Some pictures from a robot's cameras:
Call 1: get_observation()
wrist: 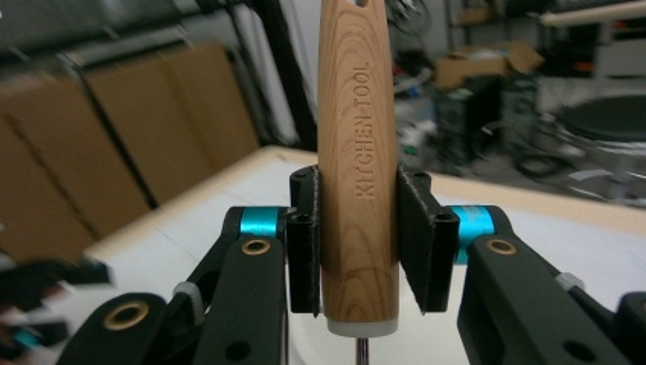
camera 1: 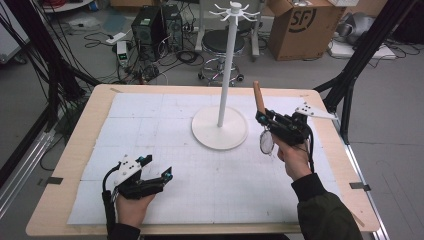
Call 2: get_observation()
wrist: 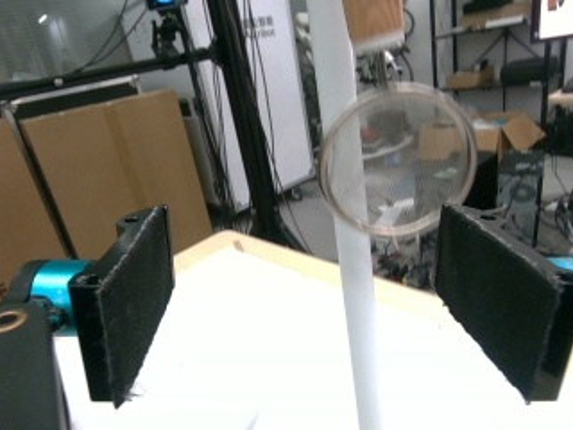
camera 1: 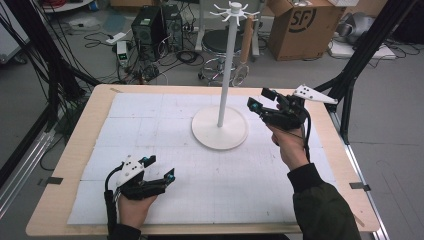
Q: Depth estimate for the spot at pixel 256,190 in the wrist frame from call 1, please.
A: ~59 centimeters
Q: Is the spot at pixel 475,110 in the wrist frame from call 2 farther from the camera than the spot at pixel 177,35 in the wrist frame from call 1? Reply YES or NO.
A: YES
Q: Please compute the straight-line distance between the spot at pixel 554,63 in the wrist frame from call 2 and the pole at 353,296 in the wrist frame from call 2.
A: ~268 centimeters
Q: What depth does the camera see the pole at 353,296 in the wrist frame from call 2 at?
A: ~24 centimeters
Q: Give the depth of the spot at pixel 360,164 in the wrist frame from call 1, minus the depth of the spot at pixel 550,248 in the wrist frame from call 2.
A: -152 centimeters
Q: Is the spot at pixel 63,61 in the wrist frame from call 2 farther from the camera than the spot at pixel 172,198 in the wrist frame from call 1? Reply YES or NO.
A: YES
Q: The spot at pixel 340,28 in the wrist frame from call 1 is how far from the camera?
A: ~10 centimeters
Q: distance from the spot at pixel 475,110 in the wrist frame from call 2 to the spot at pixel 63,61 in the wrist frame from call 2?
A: ~287 centimeters
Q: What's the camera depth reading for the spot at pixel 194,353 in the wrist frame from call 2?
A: ~45 centimeters
